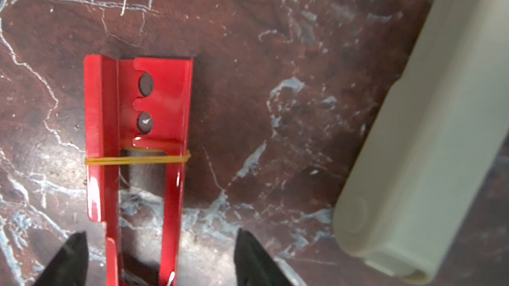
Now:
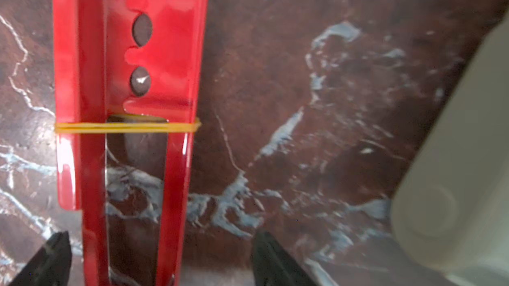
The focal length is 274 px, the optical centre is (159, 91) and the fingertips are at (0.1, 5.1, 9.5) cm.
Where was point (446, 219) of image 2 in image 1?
[362, 219]
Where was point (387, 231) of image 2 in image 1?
[332, 232]
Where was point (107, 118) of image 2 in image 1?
[120, 151]
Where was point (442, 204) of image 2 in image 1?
[359, 208]
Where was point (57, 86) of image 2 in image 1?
[87, 131]
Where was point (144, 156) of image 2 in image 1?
[148, 180]
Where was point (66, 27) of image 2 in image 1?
[93, 89]
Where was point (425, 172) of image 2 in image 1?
[353, 186]
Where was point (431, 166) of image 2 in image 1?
[356, 183]
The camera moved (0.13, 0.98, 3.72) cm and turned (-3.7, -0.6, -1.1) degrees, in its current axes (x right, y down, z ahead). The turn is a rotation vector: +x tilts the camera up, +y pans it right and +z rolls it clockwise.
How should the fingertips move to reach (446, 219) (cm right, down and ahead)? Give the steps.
Same point in image 1: (362, 219)
Lens distortion: small
With the camera's turn undone = (362, 219) rotated by (3.7, 0.6, 1.1) degrees = (358, 203)
Parallax in x = 358 - 446 = -88 px
Pixels from centre = 358 - 159 = 199 px
Depth = (focal length × move right - pixels from centre × move ahead) / parallax = (274 × 0.13 - 199 × 3.72) / (-88) = (35.62 - 740.28) / (-88) = -704.66 / (-88) = 8.0 cm
Right of the camera ≈ 8.4 cm
Down from the camera ≈ 3.5 cm
Offset = (right, down, depth) - fingertips = (8.4, 3.5, 8.0) - (0.1, 5.1, 9.5) = (8.3, -1.6, -1.5) cm
Between the fingers? no
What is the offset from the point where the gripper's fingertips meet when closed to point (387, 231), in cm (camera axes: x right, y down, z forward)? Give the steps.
Same point in image 1: (332, 232)
Lens distortion: small
With the camera's turn undone = (332, 232) rotated by (3.7, 0.6, 1.1) degrees = (328, 214)
Parallax in x = 328 - 387 = -59 px
Pixels from centre = 328 - 159 = 169 px
Depth = (focal length × move right - pixels from centre × move ahead) / parallax = (274 × 0.13 - 169 × 3.72) / (-59) = (35.62 - 628.68) / (-59) = -593.06 / (-59) = 10.1 cm
Right of the camera ≈ 8.4 cm
Down from the camera ≈ 4.9 cm
Offset = (right, down, depth) - fingertips = (8.4, 4.9, 10.1) - (0.1, 5.1, 9.5) = (8.3, -0.2, 0.6) cm
Between the fingers? no
